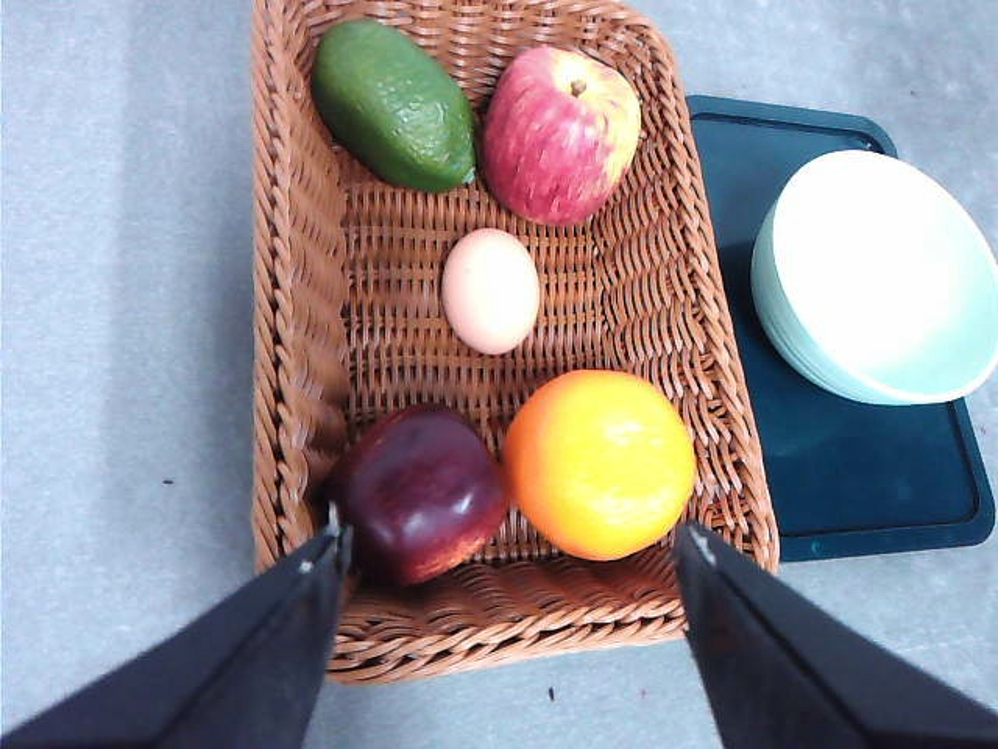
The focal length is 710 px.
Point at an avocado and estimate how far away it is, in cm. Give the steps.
Pixel: (393, 105)
Opposite edges: (354, 156), (435, 61)
Span in the image = sqrt((435 - 354)^2 + (156 - 61)^2) = 125 px
Physical span: about 5.6 cm
Distance = focal length * physical span / span in the image = 710 * 5.6 / 125 = 31.8 cm
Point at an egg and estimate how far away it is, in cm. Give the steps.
Pixel: (491, 291)
Opposite edges: (491, 228), (491, 354)
Span in the image = 354 - 228 = 126 px
Physical span: about 5.7 cm
Distance = focal length * physical span / span in the image = 710 * 5.7 / 126 = 32.1 cm
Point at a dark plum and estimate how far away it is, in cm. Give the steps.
Pixel: (418, 492)
Opposite edges: (378, 421), (456, 563)
Span in the image = sqrt((456 - 378)^2 + (563 - 421)^2) = 162 px
Physical span: about 5.9 cm
Distance = focal length * physical span / span in the image = 710 * 5.9 / 162 = 25.9 cm
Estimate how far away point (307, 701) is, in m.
0.106
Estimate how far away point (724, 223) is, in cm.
41.3
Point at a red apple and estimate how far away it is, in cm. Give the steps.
Pixel: (560, 131)
Opposite edges: (524, 219), (591, 57)
Span in the image = sqrt((591 - 524)^2 + (219 - 57)^2) = 175 px
Physical span: about 7.8 cm
Distance = focal length * physical span / span in the image = 710 * 7.8 / 175 = 31.6 cm
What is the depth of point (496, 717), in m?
0.297
